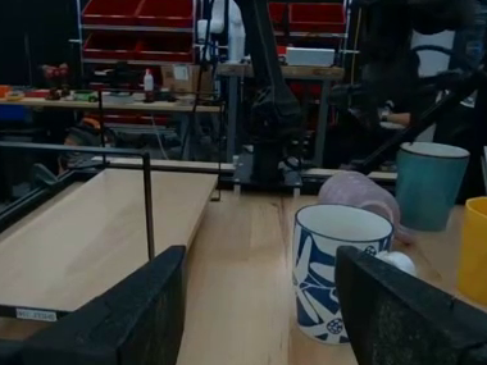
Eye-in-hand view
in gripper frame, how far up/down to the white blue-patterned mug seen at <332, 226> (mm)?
91 mm down.
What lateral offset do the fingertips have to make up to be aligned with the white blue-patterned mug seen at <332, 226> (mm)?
77 mm to the right.
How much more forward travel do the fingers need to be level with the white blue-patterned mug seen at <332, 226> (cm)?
Approximately 23.3 cm.
